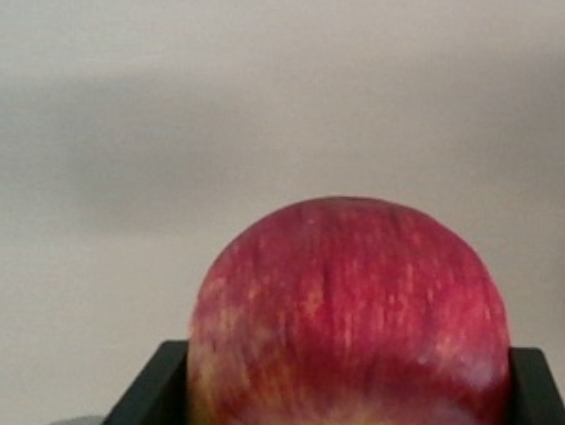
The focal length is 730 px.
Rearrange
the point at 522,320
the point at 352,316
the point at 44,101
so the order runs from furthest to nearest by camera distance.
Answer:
the point at 522,320 > the point at 44,101 > the point at 352,316

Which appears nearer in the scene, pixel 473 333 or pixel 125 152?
pixel 473 333

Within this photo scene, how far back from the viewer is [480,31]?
0.28m

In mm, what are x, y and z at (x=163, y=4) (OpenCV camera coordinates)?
(-47, -82, 292)

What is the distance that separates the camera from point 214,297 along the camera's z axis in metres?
0.15

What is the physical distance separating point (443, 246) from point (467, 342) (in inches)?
0.85

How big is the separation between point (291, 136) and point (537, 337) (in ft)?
0.53

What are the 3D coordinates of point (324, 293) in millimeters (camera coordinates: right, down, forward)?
(8, 15, 139)

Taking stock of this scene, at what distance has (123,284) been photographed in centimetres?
35.9

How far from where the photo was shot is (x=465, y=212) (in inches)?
12.85

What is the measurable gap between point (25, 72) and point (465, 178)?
189 millimetres

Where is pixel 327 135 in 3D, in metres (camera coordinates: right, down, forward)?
(0.020, -0.033, 0.313)

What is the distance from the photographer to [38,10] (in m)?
0.30

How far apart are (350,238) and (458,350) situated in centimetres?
3.0

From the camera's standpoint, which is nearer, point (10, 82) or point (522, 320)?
point (10, 82)

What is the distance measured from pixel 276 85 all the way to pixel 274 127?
0.02 metres

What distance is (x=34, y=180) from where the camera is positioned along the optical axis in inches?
13.22

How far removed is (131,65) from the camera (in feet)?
1.00

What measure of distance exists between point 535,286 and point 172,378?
0.24m

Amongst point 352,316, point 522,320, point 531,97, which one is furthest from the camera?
point 522,320

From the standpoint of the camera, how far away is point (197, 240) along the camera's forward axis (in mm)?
344

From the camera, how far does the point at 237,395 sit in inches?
5.45

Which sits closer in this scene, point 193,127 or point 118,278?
point 193,127
